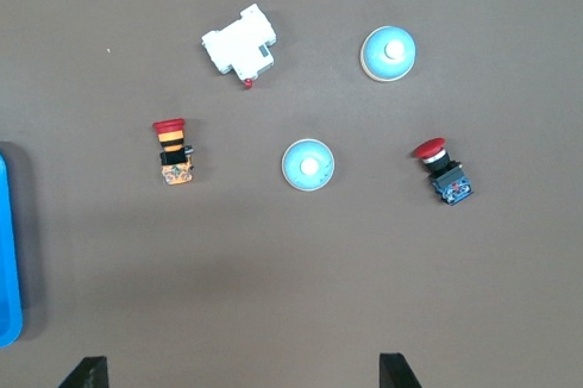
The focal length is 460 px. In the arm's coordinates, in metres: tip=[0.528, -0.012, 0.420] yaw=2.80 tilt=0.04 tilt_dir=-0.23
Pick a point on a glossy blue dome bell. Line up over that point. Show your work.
Glossy blue dome bell: at (388, 50)
Where the gripper would land: (275, 202)
Gap right in the image ≈ 0.132 m
Gap up in the image ≈ 0.178 m
Image right, in the arm's axes = (cos(yaw), sin(yaw)) = (cos(2.80), sin(2.80)) = (-0.942, 0.335)
Image up, in the arm's axes = (-sin(yaw), cos(yaw)) = (-0.335, -0.942)
Move = gap right × image right + gap up × image up = 0.132 × (-0.942, 0.335) + 0.178 × (-0.335, -0.942) = (-0.184, -0.123) m
Goal = tip + move = (0.528, -0.012) + (-0.184, -0.123) = (0.344, -0.135) m
Length of the move = √((-0.184)² + (-0.123)²) = 0.221 m
Lined up before the move (within 0.02 m)? 0.221 ≥ 0.02, so no
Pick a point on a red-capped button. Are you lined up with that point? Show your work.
Red-capped button: at (428, 149)
Where the gripper would land: (275, 202)
Gap right in the image ≈ 0.182 m
Gap up in the image ≈ 0.065 m
Image right, in the arm's axes = (cos(yaw), sin(yaw)) = (cos(2.80), sin(2.80)) = (-0.942, 0.335)
Image up, in the arm's axes = (-sin(yaw), cos(yaw)) = (-0.335, -0.942)
Move = gap right × image right + gap up × image up = 0.182 × (-0.942, 0.335) + 0.065 × (-0.335, -0.942) = (-0.193, 0.000) m
Goal = tip + move = (0.528, -0.012) + (-0.193, 0.000) = (0.335, -0.012) m
Length of the move = √((-0.193)² + 0.000²) = 0.193 m
Lined up (within 0.02 m)? 0.193 ≥ 0.02, so no
